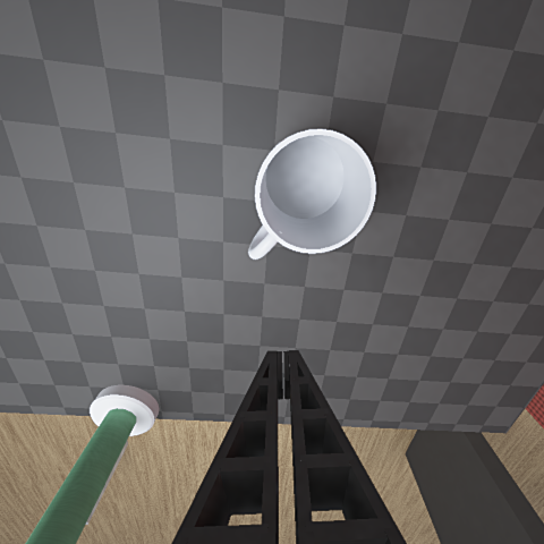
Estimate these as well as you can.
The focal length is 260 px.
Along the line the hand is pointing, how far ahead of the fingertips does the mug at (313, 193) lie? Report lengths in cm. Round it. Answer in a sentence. The fingertips would come level with the mug at (313, 193) after a forward move of 18cm.
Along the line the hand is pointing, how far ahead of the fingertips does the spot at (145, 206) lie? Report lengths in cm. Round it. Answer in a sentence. The fingertips would come level with the spot at (145, 206) after a forward move of 19cm.
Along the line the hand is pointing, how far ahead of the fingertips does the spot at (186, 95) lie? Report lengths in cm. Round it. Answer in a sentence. The fingertips would come level with the spot at (186, 95) after a forward move of 19cm.
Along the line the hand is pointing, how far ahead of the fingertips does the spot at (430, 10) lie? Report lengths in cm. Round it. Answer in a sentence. The fingertips would come level with the spot at (430, 10) after a forward move of 19cm.
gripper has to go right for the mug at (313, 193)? Yes
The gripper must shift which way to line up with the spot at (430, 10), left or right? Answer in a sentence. Relative to my fingers, the spot at (430, 10) is on my right.
